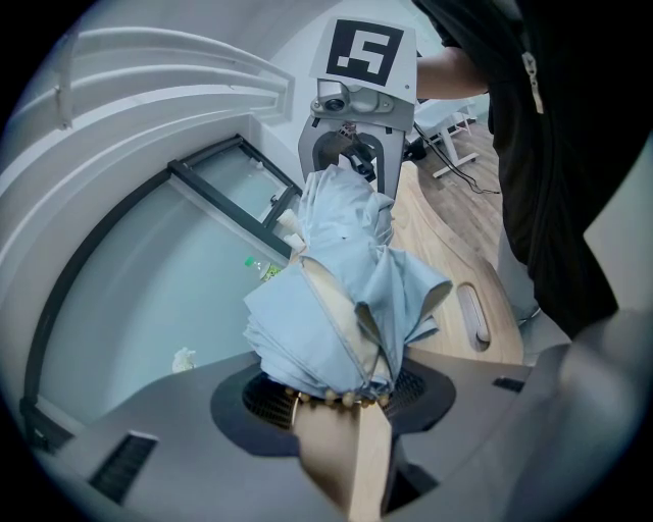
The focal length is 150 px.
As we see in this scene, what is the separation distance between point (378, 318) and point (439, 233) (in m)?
0.354

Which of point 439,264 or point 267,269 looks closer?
point 439,264

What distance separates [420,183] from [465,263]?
182.1 centimetres

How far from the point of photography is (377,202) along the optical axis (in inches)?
5.31

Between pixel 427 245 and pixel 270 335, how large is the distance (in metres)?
0.374

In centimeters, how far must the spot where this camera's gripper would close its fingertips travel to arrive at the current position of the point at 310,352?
5.4

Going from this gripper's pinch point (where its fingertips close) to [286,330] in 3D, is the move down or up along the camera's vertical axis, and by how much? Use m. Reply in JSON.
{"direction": "up", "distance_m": 0.022}

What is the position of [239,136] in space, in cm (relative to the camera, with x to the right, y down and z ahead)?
(-100.0, -144.3, 130.5)

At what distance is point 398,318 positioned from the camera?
7.4 centimetres

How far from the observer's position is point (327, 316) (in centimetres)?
6.8

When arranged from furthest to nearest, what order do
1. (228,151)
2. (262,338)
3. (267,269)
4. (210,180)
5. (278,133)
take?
(278,133)
(228,151)
(210,180)
(267,269)
(262,338)

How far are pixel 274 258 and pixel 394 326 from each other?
51.33 inches

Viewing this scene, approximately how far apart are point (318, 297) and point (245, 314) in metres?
1.054

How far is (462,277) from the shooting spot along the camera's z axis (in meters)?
0.230

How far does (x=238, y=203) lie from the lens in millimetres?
1165

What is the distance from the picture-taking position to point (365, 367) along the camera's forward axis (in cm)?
6.0

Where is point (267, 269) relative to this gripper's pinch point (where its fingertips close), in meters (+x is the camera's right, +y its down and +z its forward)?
(-0.190, -0.032, 0.342)

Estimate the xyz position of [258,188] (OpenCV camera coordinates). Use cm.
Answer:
(-70.7, -77.1, 141.1)

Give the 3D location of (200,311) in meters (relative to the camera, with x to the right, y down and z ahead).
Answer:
(-0.737, 0.283, 0.721)

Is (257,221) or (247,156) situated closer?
(257,221)

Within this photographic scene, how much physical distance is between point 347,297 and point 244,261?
117.2 centimetres

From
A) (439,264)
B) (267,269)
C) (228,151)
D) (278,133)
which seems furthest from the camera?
(278,133)

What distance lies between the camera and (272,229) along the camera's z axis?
1277 mm

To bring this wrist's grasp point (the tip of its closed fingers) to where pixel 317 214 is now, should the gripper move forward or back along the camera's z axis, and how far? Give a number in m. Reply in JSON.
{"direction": "forward", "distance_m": 0.037}

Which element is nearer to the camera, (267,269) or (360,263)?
(360,263)

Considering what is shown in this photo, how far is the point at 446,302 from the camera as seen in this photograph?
0.763ft

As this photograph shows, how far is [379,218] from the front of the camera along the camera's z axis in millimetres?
136
